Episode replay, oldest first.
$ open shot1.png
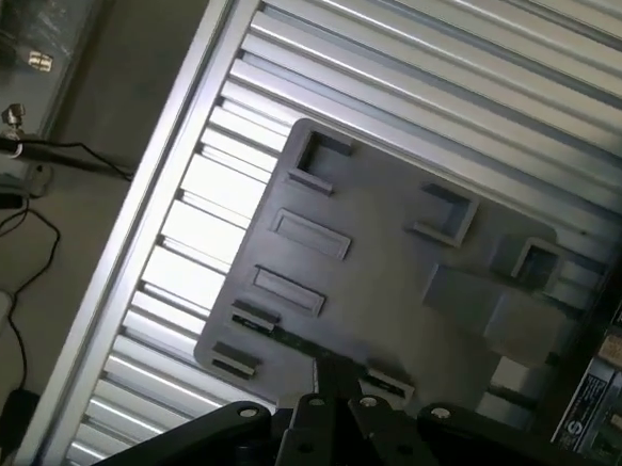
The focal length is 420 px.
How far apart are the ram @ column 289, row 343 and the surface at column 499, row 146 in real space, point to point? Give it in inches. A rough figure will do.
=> I'd say 9 inches.
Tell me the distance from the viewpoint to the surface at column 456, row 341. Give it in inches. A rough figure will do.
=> The camera is 13 inches from the surface at column 456, row 341.
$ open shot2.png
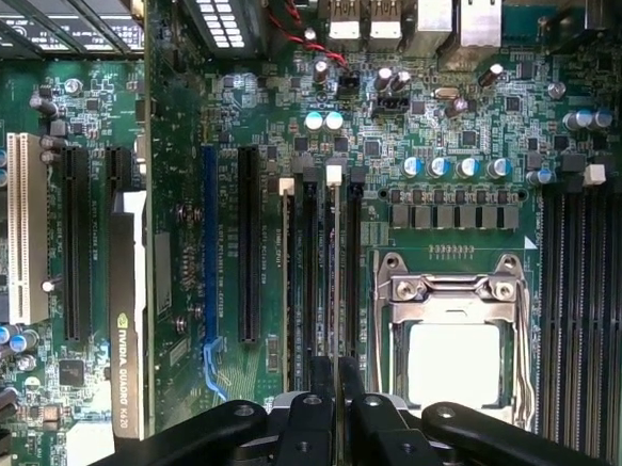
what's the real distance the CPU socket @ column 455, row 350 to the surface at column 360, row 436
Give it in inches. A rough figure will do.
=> My estimate is 4 inches.
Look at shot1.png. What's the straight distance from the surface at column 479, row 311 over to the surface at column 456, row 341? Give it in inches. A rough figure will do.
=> About 5 inches.
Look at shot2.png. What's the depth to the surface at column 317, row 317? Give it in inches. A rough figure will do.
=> It's about 8 inches away.
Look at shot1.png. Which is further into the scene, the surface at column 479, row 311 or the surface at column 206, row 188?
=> The surface at column 206, row 188.
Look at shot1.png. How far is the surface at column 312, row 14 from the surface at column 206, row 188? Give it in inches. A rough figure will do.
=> It comes to 6 inches.
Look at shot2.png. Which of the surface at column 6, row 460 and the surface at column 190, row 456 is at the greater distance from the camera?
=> That would be the surface at column 6, row 460.
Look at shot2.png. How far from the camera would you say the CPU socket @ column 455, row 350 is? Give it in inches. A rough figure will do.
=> Its depth is about 8 inches.
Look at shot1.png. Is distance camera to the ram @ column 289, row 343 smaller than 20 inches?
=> Yes
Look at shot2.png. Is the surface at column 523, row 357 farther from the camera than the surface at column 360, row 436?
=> Yes
